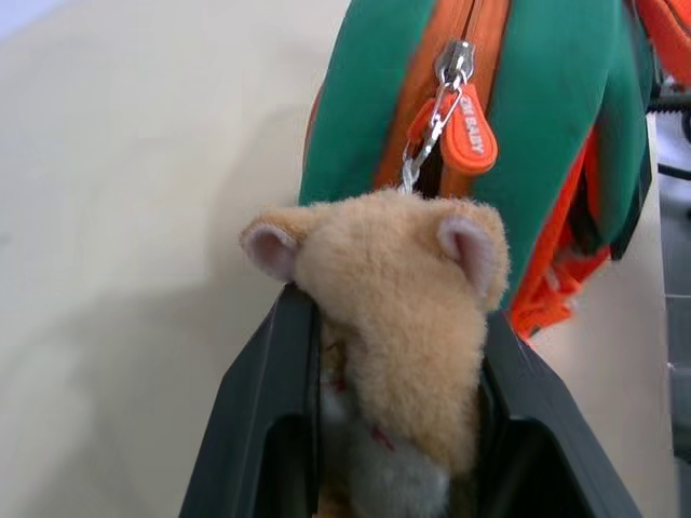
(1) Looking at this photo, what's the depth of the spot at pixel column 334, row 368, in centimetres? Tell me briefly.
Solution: 6.6 cm, roughly.
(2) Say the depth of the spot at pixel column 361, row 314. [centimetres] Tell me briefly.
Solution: 6.4 cm or so.
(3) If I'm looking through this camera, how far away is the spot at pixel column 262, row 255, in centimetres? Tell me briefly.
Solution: That's 8.2 cm.
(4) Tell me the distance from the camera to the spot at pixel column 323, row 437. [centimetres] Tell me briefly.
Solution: 6.5 cm or so.
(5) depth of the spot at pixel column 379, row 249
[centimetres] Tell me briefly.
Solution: Looks like 6.7 cm.
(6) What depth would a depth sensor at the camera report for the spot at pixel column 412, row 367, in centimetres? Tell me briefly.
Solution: Estimated at 5.9 cm.
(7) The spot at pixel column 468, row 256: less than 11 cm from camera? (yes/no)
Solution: Yes.
